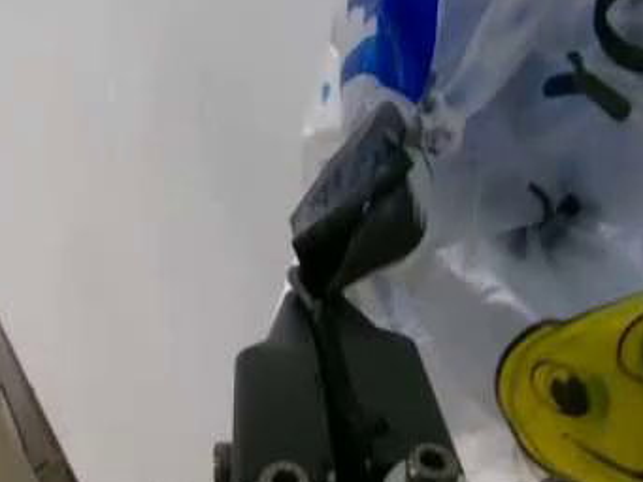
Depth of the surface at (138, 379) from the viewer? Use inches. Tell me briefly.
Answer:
Around 27.1 in.
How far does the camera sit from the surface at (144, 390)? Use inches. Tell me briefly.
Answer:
Looks like 27.2 in.
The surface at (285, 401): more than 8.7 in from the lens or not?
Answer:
nope
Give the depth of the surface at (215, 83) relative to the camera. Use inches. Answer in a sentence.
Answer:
It's about 20.6 in away.
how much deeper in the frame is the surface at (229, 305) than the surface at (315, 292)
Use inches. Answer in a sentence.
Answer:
The gap is 17.5 in.
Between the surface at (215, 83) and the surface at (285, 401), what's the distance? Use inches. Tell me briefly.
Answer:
Best guess: 17.3 in.
